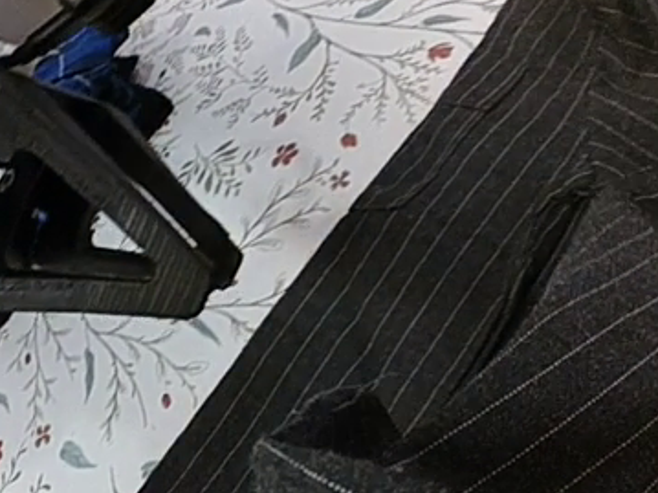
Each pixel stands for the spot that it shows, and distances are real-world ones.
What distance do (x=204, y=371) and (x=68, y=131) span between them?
0.167 metres

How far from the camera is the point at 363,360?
24.6 centimetres

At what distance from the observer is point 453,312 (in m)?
0.239

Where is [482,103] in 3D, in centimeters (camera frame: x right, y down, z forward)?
(7.2, -6.6, 28.1)

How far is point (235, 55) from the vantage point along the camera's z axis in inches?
16.92

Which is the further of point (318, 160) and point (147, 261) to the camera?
point (318, 160)

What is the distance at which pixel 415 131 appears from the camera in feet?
0.973

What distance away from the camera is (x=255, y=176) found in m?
0.348

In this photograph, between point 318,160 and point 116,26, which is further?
point 318,160

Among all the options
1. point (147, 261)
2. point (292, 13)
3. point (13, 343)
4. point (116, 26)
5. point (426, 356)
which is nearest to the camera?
point (147, 261)

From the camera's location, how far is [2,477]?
0.309m

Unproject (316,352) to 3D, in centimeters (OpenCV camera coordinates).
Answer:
(-0.5, 4.3, 25.2)

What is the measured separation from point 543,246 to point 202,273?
14.0cm

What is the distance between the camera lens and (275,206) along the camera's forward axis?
32.8 cm

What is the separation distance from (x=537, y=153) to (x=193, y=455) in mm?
196

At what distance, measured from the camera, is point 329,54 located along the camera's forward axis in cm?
38.1

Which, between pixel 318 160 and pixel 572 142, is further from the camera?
pixel 318 160

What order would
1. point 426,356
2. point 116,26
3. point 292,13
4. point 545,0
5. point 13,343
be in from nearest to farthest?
1. point 116,26
2. point 426,356
3. point 545,0
4. point 13,343
5. point 292,13

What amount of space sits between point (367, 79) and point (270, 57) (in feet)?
0.290

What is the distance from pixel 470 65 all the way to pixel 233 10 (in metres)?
0.243

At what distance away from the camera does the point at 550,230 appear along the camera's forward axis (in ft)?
0.780

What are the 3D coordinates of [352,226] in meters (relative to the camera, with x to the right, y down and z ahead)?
(0.010, -0.009, 0.274)

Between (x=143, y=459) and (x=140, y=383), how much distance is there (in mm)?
42
